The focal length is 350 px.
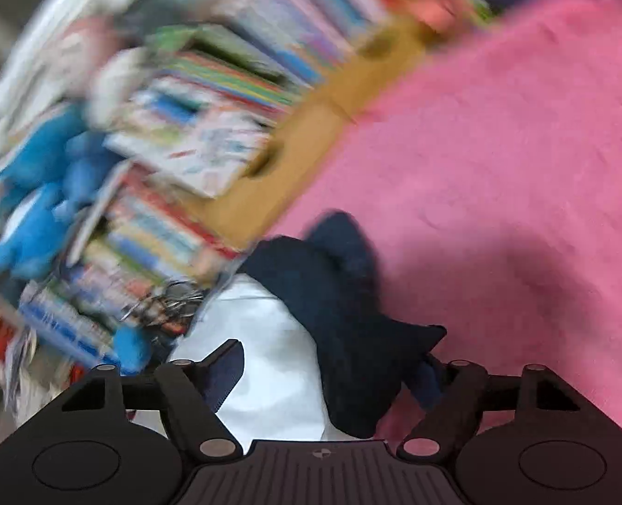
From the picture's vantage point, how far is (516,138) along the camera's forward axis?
0.680 feet

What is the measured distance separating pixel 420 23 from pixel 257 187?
34.3 centimetres

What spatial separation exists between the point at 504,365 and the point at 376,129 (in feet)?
1.131

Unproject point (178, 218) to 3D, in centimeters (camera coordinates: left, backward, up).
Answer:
(19.5, -48.4, 5.0)

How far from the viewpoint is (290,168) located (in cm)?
47.3

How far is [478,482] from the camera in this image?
0.139ft

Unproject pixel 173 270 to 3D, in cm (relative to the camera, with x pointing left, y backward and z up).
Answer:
(22.8, -54.4, -2.9)

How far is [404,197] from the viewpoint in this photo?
279mm

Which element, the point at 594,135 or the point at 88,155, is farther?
the point at 88,155

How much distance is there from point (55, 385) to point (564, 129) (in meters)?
0.728

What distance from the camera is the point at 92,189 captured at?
0.464 m

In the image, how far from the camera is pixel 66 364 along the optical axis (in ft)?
1.608

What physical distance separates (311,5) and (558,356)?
1.686ft

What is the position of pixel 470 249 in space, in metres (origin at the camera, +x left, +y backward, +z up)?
(-0.095, -0.192, 0.002)

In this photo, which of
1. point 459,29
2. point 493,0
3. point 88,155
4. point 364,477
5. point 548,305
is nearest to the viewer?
point 364,477

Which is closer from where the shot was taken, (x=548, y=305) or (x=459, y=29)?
(x=548, y=305)

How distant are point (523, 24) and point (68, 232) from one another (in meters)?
0.687

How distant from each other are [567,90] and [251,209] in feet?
1.348

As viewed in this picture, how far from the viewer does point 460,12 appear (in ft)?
1.058

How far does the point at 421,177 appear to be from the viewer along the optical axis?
0.276 metres

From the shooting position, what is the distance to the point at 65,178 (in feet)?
1.497

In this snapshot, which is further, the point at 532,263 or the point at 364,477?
the point at 532,263

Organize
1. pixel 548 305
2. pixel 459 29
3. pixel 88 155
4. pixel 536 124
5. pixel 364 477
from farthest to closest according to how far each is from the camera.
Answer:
pixel 88 155, pixel 459 29, pixel 536 124, pixel 548 305, pixel 364 477
